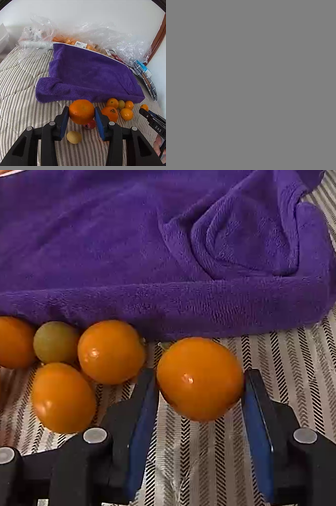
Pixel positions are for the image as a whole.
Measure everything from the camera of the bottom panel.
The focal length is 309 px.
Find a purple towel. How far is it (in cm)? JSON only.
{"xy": [119, 239], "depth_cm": 22.8}
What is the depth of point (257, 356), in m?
0.157
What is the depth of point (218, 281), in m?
0.145
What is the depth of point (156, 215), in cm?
23.8
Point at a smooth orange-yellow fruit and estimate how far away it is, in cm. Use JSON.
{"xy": [200, 378], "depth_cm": 10.1}
